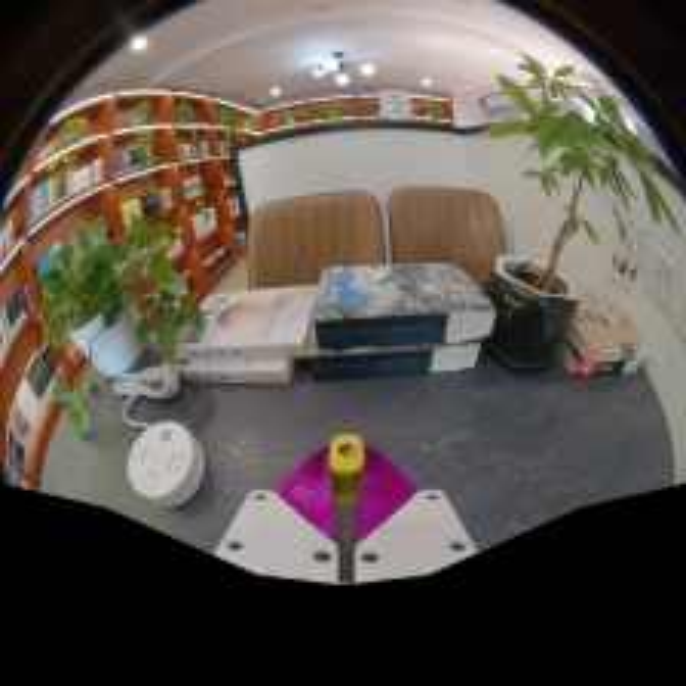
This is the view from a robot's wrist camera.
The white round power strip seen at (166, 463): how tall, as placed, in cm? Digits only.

3.1

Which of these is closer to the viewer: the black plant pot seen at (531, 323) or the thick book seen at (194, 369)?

black plant pot

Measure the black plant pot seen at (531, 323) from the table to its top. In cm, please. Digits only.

11.1

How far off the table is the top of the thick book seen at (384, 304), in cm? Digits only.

8.6

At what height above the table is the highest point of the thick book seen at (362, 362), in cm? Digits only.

4.0

